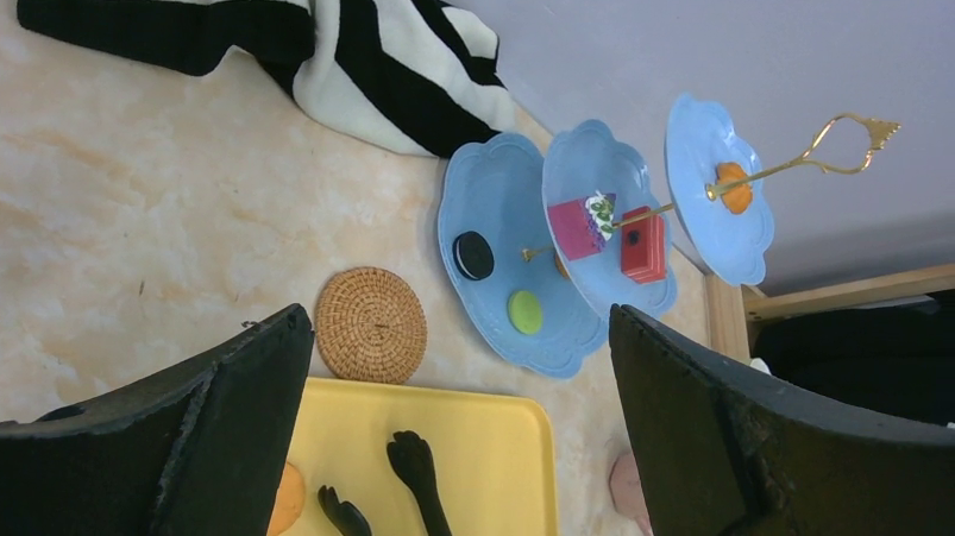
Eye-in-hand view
Question: Work out the vector from the gripper's fingertips to the pink cake slice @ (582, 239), giving x, y, z in centimetres along the camera axes x right, y up, z backward.
Answer: (9.7, 2.8, -25.7)

